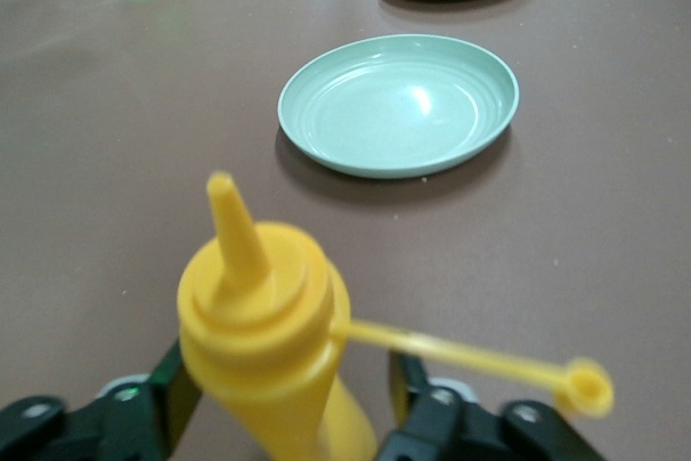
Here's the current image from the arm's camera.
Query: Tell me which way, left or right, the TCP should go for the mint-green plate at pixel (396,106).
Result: It's right for the mint-green plate at pixel (396,106).
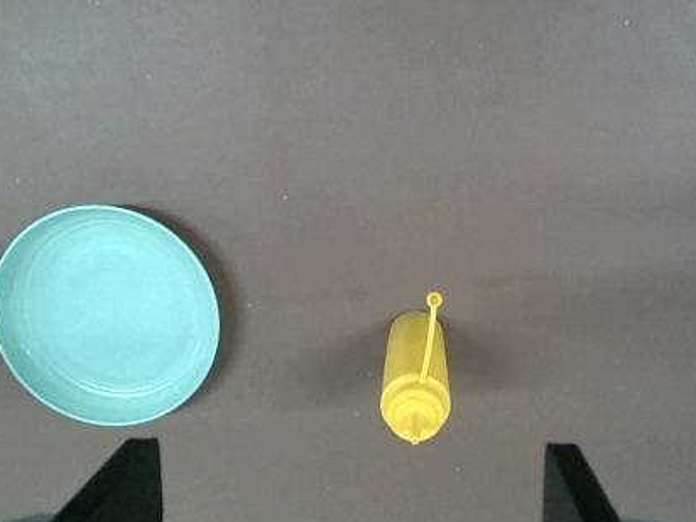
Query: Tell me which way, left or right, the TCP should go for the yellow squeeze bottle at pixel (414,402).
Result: It's right for the yellow squeeze bottle at pixel (414,402).
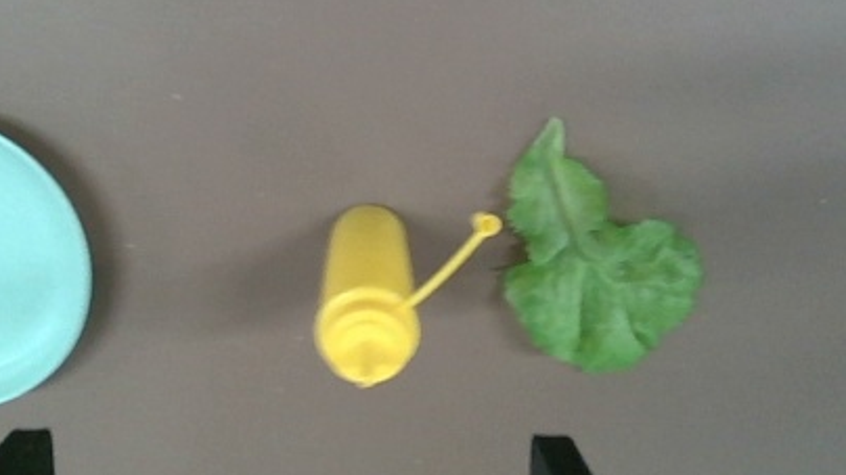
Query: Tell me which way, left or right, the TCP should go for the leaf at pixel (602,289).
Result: It's right for the leaf at pixel (602,289).
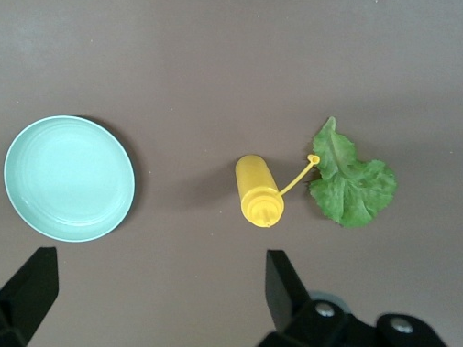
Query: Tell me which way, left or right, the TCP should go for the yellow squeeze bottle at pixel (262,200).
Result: It's right for the yellow squeeze bottle at pixel (262,200).
